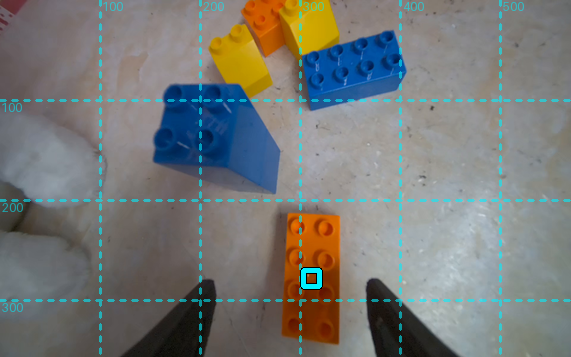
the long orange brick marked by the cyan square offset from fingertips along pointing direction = 15mm
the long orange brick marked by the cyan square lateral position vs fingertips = right by 13mm
